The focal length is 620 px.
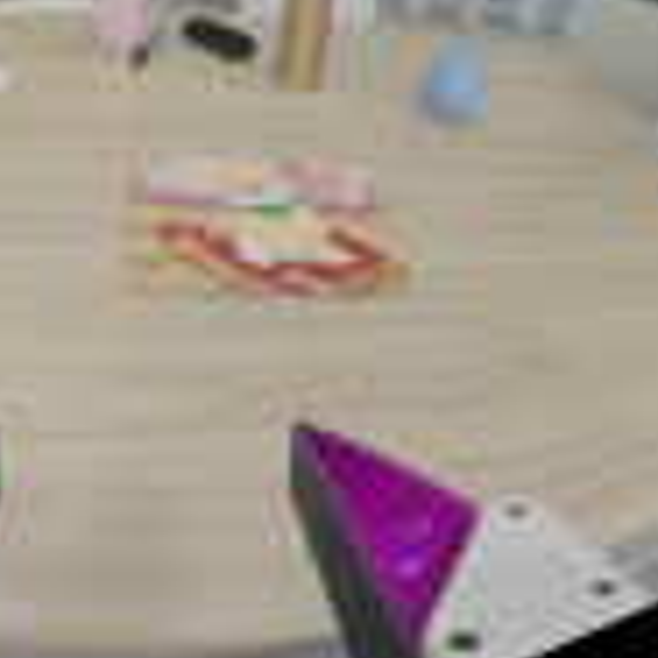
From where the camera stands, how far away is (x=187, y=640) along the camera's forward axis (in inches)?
12.52

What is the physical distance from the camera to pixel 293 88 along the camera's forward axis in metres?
0.808

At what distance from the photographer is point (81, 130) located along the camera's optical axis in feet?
2.086

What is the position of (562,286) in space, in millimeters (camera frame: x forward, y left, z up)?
(632, -254, 33)

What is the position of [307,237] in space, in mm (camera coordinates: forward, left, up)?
(586, 19, 86)

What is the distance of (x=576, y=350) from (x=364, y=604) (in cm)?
51.9

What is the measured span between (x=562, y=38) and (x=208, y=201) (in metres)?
1.571

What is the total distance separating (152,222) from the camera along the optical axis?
0.549 meters

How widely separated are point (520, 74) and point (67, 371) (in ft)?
3.280

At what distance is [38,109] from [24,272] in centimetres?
29.9

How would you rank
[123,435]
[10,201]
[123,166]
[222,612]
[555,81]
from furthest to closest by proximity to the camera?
[555,81]
[123,166]
[10,201]
[123,435]
[222,612]

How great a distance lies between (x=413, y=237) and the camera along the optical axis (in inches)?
24.87

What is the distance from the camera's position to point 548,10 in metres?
1.580

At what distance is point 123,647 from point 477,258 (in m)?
0.485

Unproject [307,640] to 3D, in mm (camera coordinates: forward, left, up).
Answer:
(339, -1, -188)

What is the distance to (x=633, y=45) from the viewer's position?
1754mm

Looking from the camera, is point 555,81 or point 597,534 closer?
point 597,534

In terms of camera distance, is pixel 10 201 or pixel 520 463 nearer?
pixel 520 463

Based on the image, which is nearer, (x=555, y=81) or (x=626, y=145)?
(x=626, y=145)

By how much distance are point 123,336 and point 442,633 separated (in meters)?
0.411

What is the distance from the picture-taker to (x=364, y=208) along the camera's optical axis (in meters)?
0.640

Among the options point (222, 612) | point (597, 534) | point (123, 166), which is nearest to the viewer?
point (222, 612)

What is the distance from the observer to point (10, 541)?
0.323 meters
